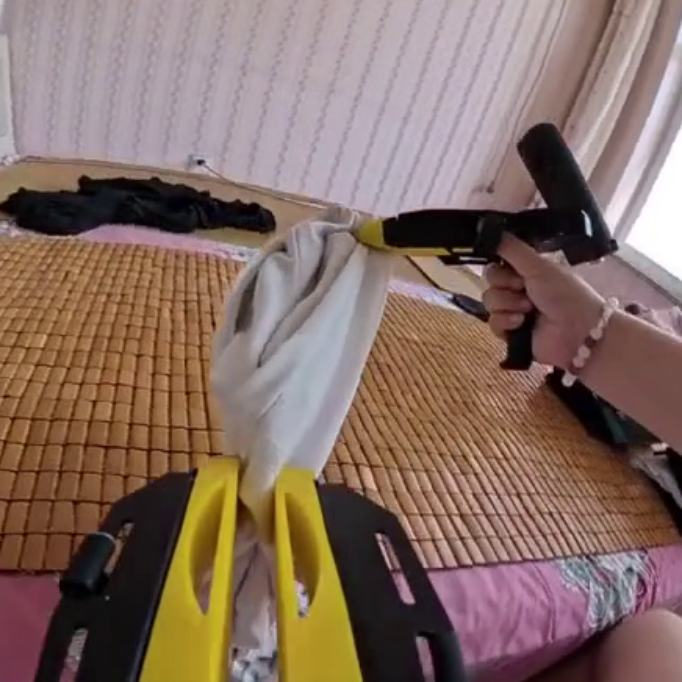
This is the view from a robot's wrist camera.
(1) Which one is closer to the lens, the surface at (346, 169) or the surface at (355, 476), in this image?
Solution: The surface at (355, 476).
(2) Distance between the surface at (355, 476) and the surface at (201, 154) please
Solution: Around 2.19 m.
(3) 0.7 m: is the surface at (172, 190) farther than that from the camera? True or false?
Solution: True.
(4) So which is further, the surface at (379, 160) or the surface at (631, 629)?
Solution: The surface at (379, 160).
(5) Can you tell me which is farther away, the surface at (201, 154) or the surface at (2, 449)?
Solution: The surface at (201, 154).
